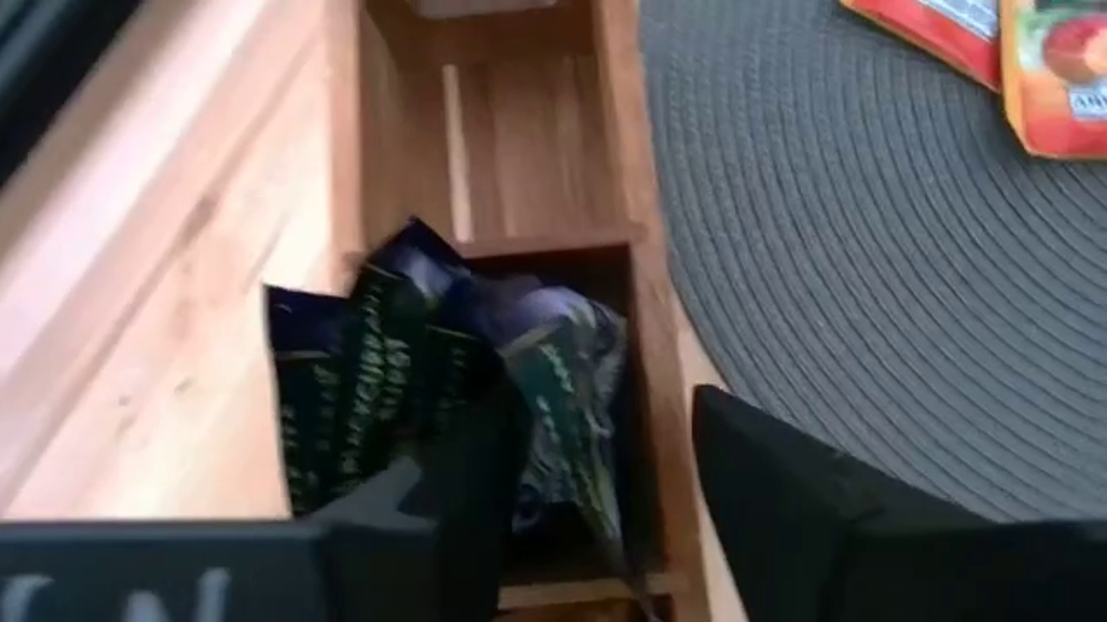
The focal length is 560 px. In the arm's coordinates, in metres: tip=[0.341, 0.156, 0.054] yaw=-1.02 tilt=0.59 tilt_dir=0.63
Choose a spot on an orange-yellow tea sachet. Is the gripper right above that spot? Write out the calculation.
Orange-yellow tea sachet: at (1055, 28)
Going straight down, the gripper lands at: (609, 413)
Gap right in the picture ≈ 0.145 m
Gap up in the picture ≈ 0.122 m
Picture right, in the arm's axes = (cos(yaw), sin(yaw)) = (cos(-1.02), sin(-1.02)) = (0.523, -0.852)
Picture up, in the arm's axes = (-sin(yaw), cos(yaw)) = (0.852, 0.523)
Move = gap right × picture right + gap up × picture up = 0.145 × (0.523, -0.852) + 0.122 × (0.852, 0.523) = (0.180, -0.060) m
Target = tip + move = (0.341, 0.156) + (0.180, -0.060) = (0.521, 0.096) m
Length of the move = √(0.180² + (-0.060)²) = 0.190 m
Lined up (within 0.02 m)? 0.190 ≥ 0.02, so no
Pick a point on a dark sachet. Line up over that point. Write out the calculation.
Dark sachet: at (305, 317)
Going straight down, the gripper lands at: (609, 413)
Gap right in the picture ≈ -0.052 m
Gap up in the picture ≈ 0.015 m
Picture right, in the arm's axes = (cos(yaw), sin(yaw)) = (cos(-1.02), sin(-1.02)) = (0.523, -0.852)
Picture up, in the arm's axes = (-sin(yaw), cos(yaw)) = (0.852, 0.523)
Move = gap right × picture right + gap up × picture up = -0.052 × (0.523, -0.852) + 0.015 × (0.852, 0.523) = (-0.014, 0.052) m
Target = tip + move = (0.341, 0.156) + (-0.014, 0.052) = (0.327, 0.208) m
Length of the move = √((-0.014)² + 0.052²) = 0.054 m
Lined up already (within 0.02 m)? 0.054 ≥ 0.02, so no
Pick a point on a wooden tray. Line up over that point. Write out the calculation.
Wooden tray: at (502, 120)
Going straight down, the gripper lands at: (609, 413)
Gap right in the picture ≈ -0.030 m
Gap up in the picture ≈ 0.097 m
Picture right, in the arm's axes = (cos(yaw), sin(yaw)) = (cos(-1.02), sin(-1.02)) = (0.523, -0.852)
Picture up, in the arm's axes = (-sin(yaw), cos(yaw)) = (0.852, 0.523)
Move = gap right × picture right + gap up × picture up = -0.030 × (0.523, -0.852) + 0.097 × (0.852, 0.523) = (0.067, 0.076) m
Target = tip + move = (0.341, 0.156) + (0.067, 0.076) = (0.408, 0.232) m
Length of the move = √(0.067² + 0.076²) = 0.101 m
Lined up already (within 0.02 m)? 0.101 ≥ 0.02, so no
